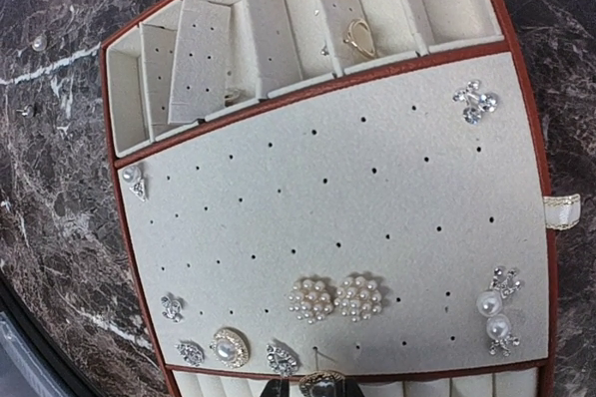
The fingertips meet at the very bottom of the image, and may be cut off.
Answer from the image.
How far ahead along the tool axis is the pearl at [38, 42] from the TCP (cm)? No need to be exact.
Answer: 15
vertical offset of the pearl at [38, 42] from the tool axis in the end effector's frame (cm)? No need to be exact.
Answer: 13 up
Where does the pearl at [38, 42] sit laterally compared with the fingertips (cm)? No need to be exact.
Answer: 20 left
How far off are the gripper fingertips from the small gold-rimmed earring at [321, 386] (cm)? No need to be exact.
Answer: 1
